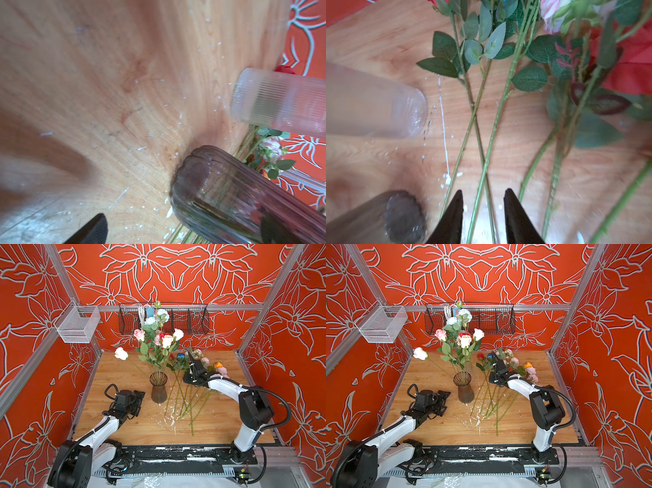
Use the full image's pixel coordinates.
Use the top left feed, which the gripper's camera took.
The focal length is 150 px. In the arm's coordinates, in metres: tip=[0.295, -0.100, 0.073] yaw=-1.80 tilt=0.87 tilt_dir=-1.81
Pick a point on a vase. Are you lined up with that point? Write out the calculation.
Vase: pixel (221, 191)
Going straight down, the gripper lands at: (123, 174)
Error right in the picture: about 0.071 m
Error up in the picture: about -0.037 m
Picture right, in the arm's axes = (cos(yaw), sin(yaw)) = (cos(-1.80), sin(-1.80)) = (-0.227, -0.974)
Picture up, in the arm's axes = (-sin(yaw), cos(yaw)) = (0.974, -0.227)
Move = error right * picture right + error up * picture up = 0.071 * (-0.227, -0.974) + (-0.037) * (0.974, -0.227) = (-0.052, -0.061) m
New position = tip + move = (0.295, -0.100) + (-0.052, -0.061) = (0.243, -0.161) m
Length of the move = sqrt((-0.052)^2 + (-0.061)^2) = 0.080 m
Lined up (within 0.02 m)? 0.080 >= 0.02, so no
